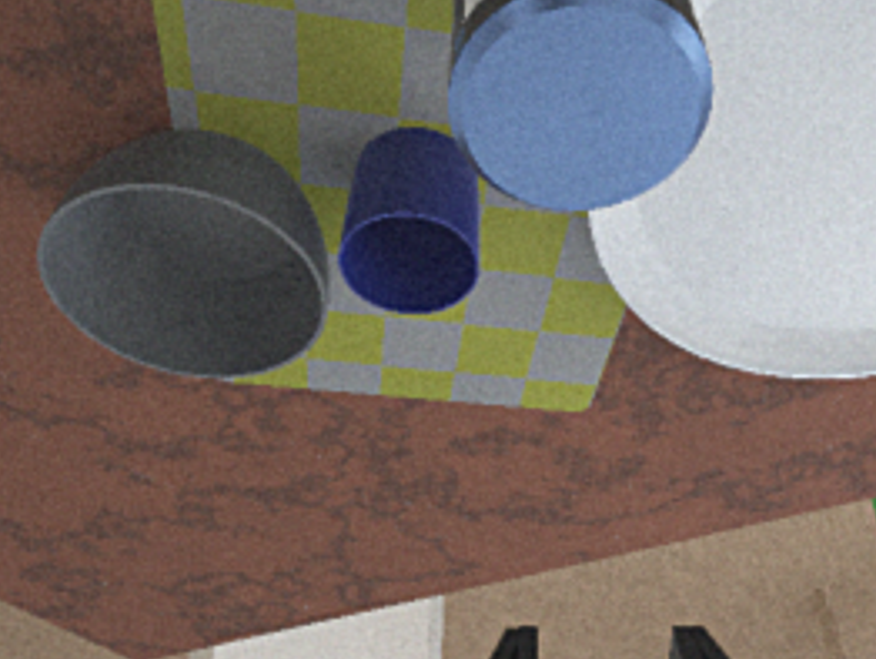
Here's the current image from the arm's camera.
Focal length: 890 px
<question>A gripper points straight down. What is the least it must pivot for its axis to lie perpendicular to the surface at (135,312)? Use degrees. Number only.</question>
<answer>78</answer>
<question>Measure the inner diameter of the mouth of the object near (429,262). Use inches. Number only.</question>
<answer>2.2</answer>
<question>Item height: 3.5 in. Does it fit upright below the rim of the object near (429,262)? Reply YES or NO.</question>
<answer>NO</answer>
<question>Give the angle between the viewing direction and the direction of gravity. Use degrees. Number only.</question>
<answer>48</answer>
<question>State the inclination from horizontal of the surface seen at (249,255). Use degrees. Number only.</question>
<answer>0</answer>
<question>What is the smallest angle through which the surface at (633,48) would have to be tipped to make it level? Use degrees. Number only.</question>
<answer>0</answer>
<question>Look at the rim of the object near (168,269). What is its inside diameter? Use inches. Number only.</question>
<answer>4.4</answer>
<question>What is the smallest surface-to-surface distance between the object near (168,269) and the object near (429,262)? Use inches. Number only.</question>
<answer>0.4</answer>
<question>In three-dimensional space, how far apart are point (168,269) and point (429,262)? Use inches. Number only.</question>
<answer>5.2</answer>
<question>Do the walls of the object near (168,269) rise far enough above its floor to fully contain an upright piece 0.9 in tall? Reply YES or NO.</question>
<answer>YES</answer>
